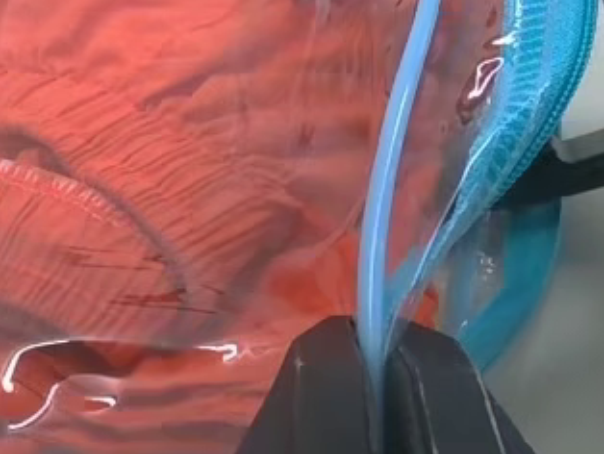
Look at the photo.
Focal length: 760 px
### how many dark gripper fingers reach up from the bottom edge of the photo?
there are two dark fingers coming up from the bottom.

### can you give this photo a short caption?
a gripper holding the blue edge of a clear plastic pouch with red fabric inside.

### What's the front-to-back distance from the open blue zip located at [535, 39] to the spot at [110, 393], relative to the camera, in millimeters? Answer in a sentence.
The spot at [110, 393] is 35 mm farther back.

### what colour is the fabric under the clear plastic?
the fabric is an orangey red.

